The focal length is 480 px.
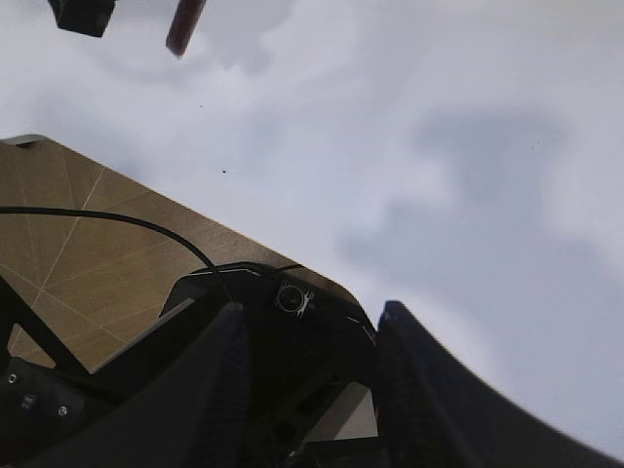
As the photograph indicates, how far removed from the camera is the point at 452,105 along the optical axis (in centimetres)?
35.3

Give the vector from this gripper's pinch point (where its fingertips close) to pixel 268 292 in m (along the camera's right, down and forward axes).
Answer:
(-0.093, 0.134, 0.881)

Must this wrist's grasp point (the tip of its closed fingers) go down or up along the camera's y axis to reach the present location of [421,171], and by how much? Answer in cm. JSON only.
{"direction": "up", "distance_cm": 5.8}

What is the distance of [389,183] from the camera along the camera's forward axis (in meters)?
0.354

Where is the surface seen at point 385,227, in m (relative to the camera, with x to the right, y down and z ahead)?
(0.053, 0.008, 0.350)

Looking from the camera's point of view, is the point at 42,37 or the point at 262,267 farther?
the point at 262,267

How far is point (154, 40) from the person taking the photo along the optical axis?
425 millimetres

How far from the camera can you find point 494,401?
76 mm

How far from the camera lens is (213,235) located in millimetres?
1214

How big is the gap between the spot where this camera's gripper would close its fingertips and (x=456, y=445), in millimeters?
61

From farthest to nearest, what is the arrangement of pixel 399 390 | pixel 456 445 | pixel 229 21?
pixel 229 21 → pixel 399 390 → pixel 456 445

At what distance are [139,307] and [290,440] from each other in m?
0.715

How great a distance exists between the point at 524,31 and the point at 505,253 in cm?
16.2

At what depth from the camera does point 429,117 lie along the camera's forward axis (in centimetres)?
35.6

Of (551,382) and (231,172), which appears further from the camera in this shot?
(231,172)

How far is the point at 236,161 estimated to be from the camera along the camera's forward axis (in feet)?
1.270

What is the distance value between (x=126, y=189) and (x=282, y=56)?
1.026 m

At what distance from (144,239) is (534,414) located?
1120 mm

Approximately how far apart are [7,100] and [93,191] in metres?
0.929

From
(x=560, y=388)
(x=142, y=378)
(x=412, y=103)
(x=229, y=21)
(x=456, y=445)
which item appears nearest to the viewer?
(x=456, y=445)

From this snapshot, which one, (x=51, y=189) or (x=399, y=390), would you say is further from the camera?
(x=51, y=189)

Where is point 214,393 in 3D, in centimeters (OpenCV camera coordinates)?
(-1.7, 3.1, 8.4)

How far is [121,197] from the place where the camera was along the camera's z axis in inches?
51.16

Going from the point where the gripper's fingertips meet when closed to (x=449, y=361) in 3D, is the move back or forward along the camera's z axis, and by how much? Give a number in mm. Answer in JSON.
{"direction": "back", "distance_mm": 32}

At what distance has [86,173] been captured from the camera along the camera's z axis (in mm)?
1339

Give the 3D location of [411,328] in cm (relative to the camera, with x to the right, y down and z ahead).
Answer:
(2.1, 2.4, 10.2)

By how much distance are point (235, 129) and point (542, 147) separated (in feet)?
0.759
